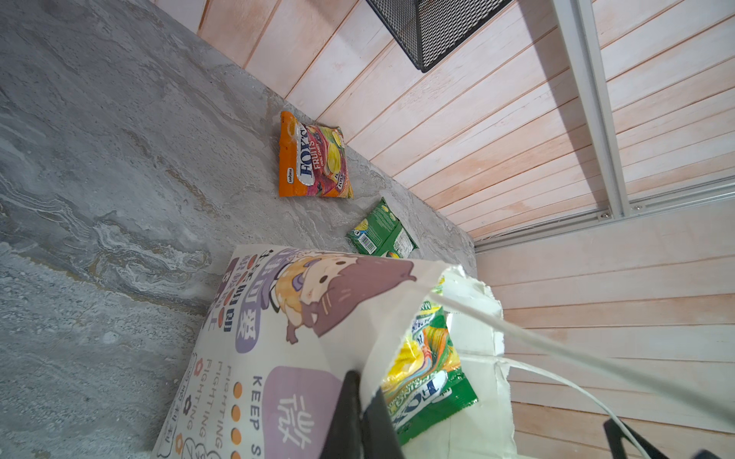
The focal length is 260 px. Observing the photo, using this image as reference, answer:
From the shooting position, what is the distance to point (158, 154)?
298mm

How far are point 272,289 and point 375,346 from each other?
0.304 feet

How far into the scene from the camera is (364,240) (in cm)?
47.5

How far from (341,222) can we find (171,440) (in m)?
0.342

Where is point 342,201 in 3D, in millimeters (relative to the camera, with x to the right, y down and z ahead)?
(-34, -63, 489)

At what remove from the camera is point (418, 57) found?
237mm

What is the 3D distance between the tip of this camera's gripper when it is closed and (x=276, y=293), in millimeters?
77

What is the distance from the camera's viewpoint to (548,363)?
709 millimetres

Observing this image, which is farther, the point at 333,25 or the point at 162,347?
the point at 333,25

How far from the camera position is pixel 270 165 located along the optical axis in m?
0.397

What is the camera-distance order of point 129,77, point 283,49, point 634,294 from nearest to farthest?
point 129,77 → point 283,49 → point 634,294

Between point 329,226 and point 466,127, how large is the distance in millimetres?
319

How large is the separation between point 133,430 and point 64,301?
12.4 centimetres

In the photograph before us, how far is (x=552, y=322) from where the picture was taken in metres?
0.729

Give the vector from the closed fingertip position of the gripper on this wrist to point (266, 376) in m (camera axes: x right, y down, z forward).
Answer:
(-0.046, 0.015, 0.035)

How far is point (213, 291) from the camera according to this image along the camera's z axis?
30.5 centimetres

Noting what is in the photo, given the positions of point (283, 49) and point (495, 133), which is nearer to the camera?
point (283, 49)

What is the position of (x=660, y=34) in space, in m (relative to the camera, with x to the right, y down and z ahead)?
(0.406, -0.256, 0.348)

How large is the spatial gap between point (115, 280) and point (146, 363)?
8.1 centimetres

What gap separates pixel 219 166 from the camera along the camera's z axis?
13.53 inches

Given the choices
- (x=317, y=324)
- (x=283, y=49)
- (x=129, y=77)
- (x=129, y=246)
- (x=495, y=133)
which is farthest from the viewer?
(x=495, y=133)

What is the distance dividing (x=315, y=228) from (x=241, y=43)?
0.899 ft

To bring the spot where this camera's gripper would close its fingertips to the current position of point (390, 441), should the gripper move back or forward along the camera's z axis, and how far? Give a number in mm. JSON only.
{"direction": "back", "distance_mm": 32}

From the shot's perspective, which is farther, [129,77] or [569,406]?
[569,406]

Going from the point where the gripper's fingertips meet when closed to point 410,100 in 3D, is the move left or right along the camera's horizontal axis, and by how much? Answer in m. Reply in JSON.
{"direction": "right", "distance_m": 0.089}

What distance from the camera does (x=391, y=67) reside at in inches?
15.74

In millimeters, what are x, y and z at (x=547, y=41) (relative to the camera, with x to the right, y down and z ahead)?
(263, -258, 362)
